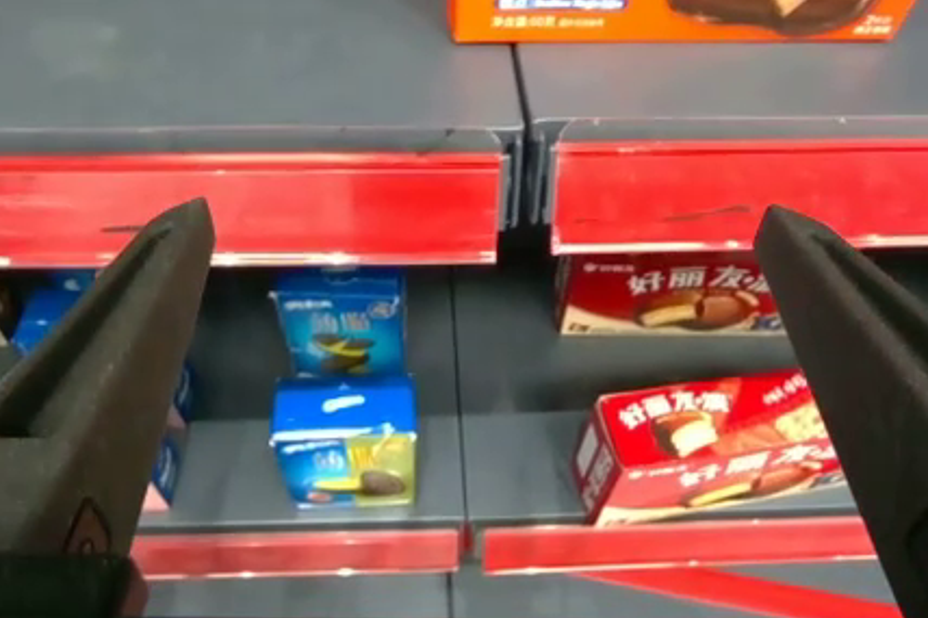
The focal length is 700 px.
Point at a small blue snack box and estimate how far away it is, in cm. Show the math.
Pixel: (343, 441)
Edges: (272, 441), (415, 441)
Size in the image = 415 - 272 = 143 px
True size ≈ 9.7 cm
Depth = focal length * true size / size in the image = 700 * 9.7 / 143 = 47.5 cm
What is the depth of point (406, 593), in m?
0.59
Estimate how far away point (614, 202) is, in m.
0.25
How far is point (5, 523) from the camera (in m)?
0.07
